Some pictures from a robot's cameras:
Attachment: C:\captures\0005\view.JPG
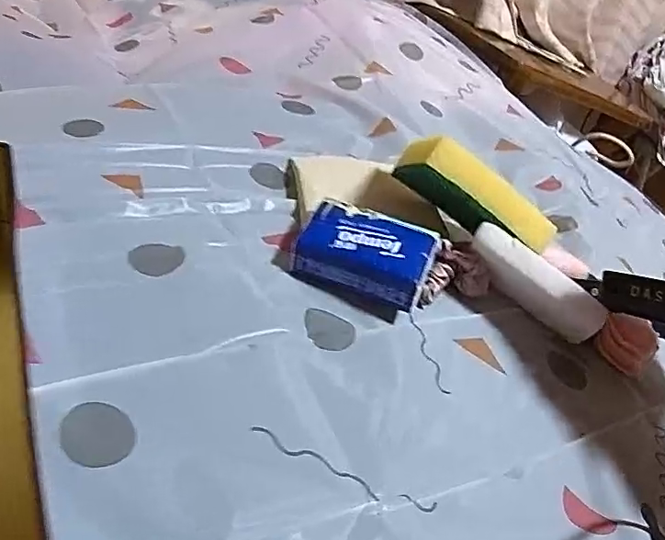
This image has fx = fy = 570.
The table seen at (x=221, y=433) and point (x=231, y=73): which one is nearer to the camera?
table seen at (x=221, y=433)

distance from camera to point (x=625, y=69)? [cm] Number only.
159.5

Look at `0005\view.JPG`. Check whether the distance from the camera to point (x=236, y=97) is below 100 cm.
yes

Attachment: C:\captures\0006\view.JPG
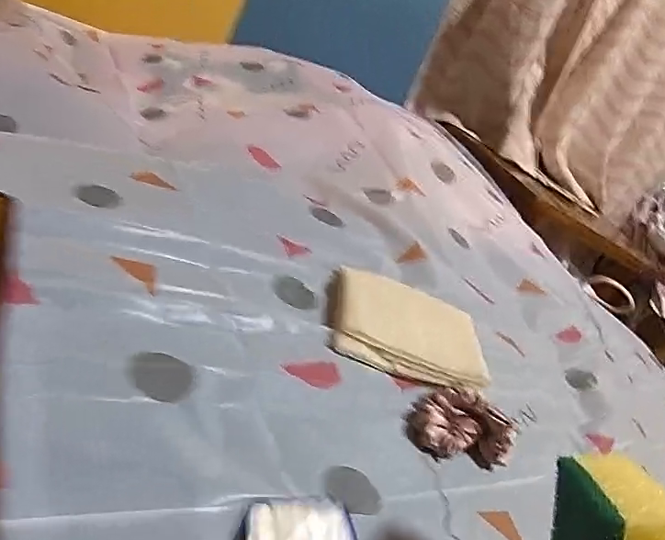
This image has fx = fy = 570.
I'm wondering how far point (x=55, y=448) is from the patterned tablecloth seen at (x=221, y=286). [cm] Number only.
15.5

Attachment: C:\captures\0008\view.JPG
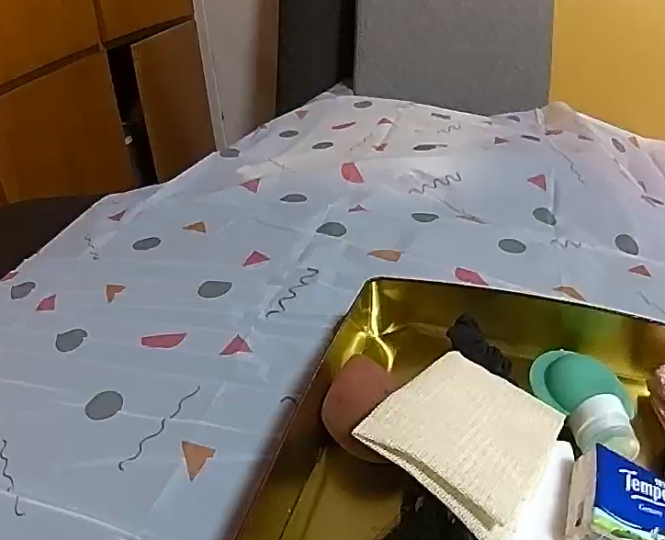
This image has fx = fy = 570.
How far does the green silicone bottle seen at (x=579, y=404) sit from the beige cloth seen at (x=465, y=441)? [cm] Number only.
9.4

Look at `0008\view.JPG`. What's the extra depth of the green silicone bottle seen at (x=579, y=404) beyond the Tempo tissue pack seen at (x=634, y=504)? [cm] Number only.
7.4

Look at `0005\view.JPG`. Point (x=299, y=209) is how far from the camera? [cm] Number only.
37.2

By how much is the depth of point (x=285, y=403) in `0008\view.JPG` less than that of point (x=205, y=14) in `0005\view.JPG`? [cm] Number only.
32.0

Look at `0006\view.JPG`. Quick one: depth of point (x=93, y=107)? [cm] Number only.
52.3

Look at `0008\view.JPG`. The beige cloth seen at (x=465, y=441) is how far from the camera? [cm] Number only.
25.9

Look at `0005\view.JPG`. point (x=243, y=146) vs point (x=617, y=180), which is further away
point (x=617, y=180)

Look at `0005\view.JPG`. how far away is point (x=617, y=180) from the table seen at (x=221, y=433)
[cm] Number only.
66.9

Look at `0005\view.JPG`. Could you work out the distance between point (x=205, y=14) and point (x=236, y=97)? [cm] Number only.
28.4

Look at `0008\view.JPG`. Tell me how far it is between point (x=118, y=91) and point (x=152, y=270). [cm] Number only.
83.2

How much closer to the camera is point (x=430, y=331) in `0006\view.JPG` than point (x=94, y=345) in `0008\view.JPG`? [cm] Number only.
7.7

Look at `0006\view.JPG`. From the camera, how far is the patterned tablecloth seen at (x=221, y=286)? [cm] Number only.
32.0

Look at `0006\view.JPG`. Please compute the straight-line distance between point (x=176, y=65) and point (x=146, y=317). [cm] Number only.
57.7

